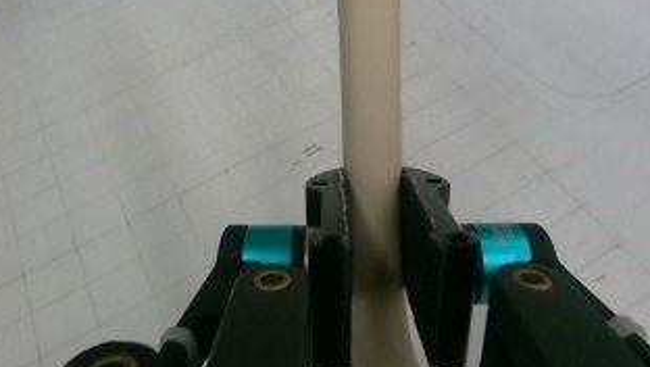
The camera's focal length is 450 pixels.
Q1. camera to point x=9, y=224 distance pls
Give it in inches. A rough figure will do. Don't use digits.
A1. Eight inches.

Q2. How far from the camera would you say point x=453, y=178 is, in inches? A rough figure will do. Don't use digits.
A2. Eight inches.

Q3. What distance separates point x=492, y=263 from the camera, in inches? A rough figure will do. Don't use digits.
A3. Three inches.

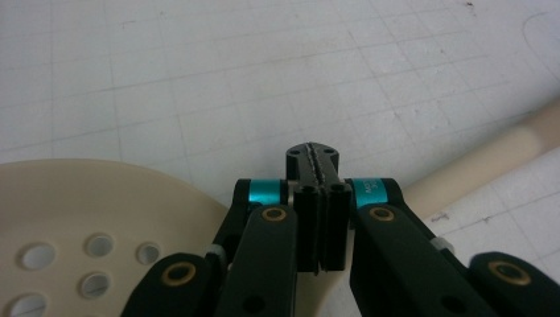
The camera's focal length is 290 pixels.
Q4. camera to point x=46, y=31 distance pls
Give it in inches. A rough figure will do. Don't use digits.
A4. Five inches.

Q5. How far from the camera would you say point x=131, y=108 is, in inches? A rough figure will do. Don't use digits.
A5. Five inches.

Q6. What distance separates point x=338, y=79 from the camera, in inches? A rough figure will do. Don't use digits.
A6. Five inches.

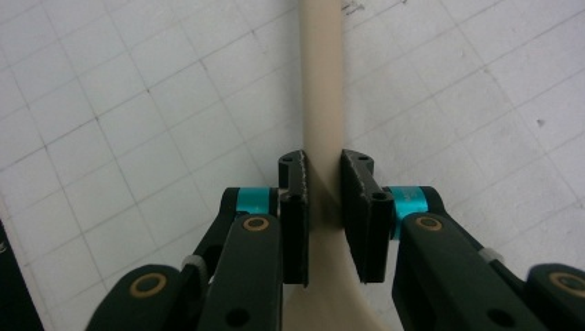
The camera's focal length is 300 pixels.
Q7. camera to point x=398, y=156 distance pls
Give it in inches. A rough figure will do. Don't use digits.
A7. Four inches.

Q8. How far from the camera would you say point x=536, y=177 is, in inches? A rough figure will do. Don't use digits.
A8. Four inches.

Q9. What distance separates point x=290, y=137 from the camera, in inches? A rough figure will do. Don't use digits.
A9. Four inches.

